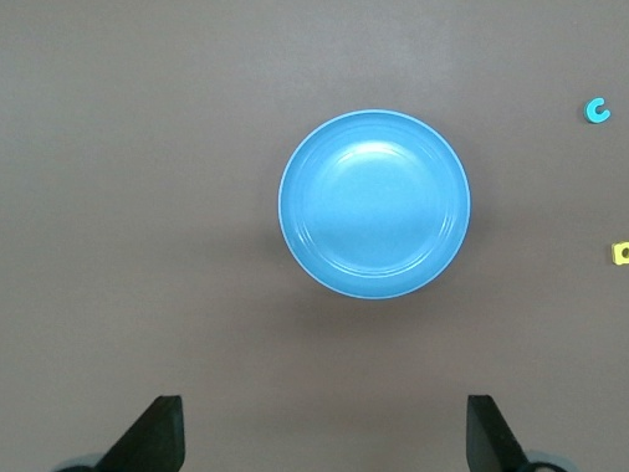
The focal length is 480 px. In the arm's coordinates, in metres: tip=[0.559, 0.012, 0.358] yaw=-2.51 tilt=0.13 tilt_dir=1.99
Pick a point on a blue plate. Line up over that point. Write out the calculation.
Blue plate: pixel (373, 204)
Where the gripper would land: (356, 210)
Offset right in the picture ≈ 0.018 m
Offset up in the picture ≈ 0.006 m
Picture right, in the arm's axes = (cos(yaw), sin(yaw)) = (cos(-2.51), sin(-2.51)) = (-0.807, -0.590)
Picture up, in the arm's axes = (-sin(yaw), cos(yaw)) = (0.590, -0.807)
Move = offset right × picture right + offset up × picture up = 0.018 × (-0.807, -0.590) + 0.006 × (0.590, -0.807) = (-0.011, -0.015) m
Goal = tip + move = (0.559, 0.012) + (-0.011, -0.015) = (0.548, -0.003) m
Length of the move = √((-0.011)² + (-0.015)²) = 0.019 m
Lined up already (within 0.02 m)? 0.019 < 0.02, so yes
